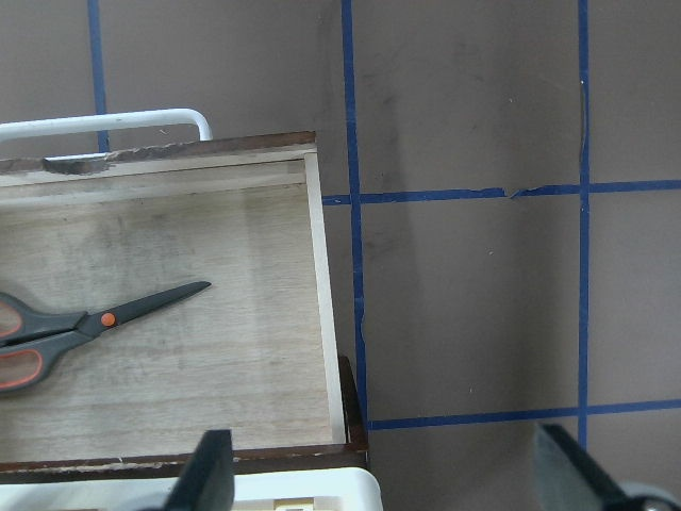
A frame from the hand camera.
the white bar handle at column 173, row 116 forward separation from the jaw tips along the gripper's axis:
8 inches
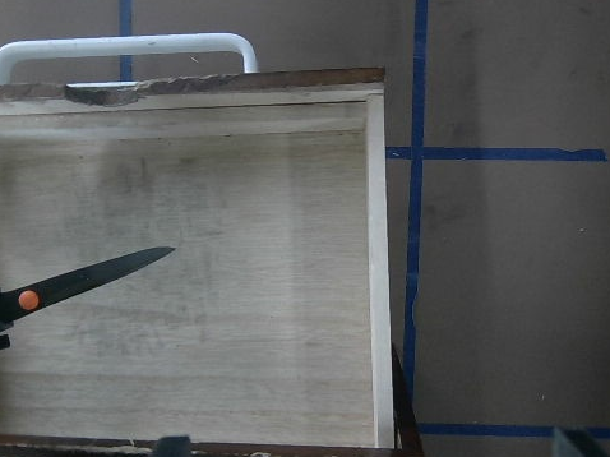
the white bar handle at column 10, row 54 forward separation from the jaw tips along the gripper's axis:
8 inches
